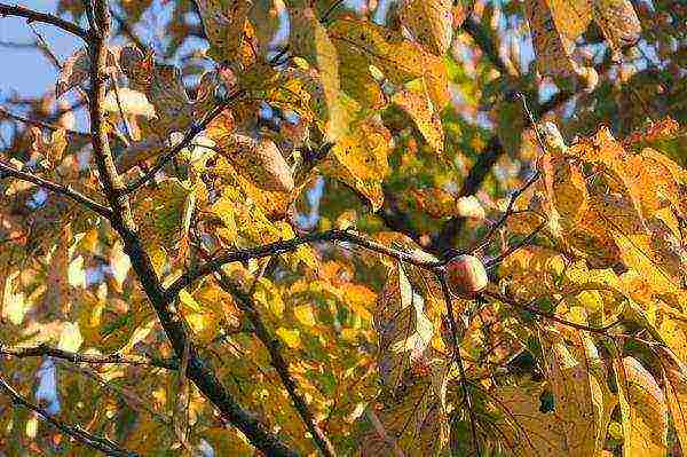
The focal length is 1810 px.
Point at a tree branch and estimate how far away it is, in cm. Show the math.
Pixel: (292, 246)
Edges: (168, 288), (439, 262)
Apparent span = √((439 − 168)² + (288 − 262)²) = 272 px
Actual span ≈ 20.4 cm
Distance = focal length × actual span ÷ apparent span = 1810 × 20.4 ÷ 272 = 135.8 cm
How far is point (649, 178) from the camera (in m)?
1.376
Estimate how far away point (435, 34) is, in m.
1.198
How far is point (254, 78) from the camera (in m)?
1.255
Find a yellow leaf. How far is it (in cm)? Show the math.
Pixel: (386, 58)
Edges: (330, 34), (447, 84)
Apparent span = √((447 − 330)² + (84 − 34)²) = 127 px
Actual span ≈ 8.3 cm
Distance = focal length × actual span ÷ apparent span = 1810 × 8.3 ÷ 127 = 118.3 cm
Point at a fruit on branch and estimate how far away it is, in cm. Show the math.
Pixel: (466, 275)
Edges: (451, 259), (480, 291)
Apparent span = √((480 − 451)² + (291 − 259)²) = 43 px
Actual span ≈ 3.1 cm
Distance = focal length × actual span ÷ apparent span = 1810 × 3.1 ÷ 43 = 130.5 cm
